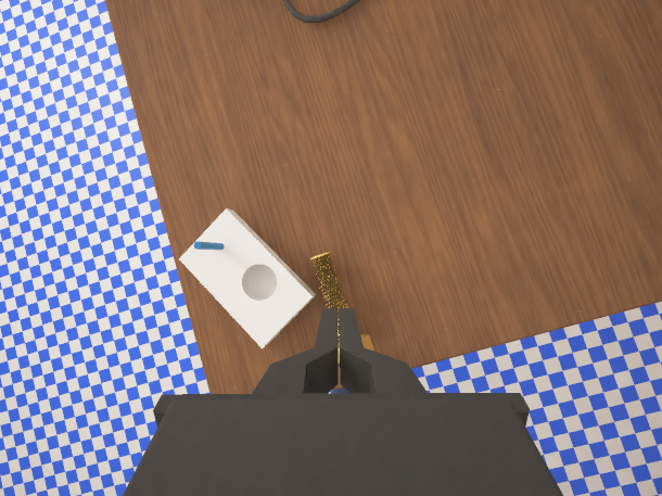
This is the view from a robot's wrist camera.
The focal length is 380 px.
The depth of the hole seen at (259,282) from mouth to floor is 1.5 centimeters.
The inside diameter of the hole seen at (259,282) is 3.3 centimeters.
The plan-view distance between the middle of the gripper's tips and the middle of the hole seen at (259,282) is 9.5 centimeters.
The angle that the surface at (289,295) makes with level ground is 0°.
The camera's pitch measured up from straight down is 8°.
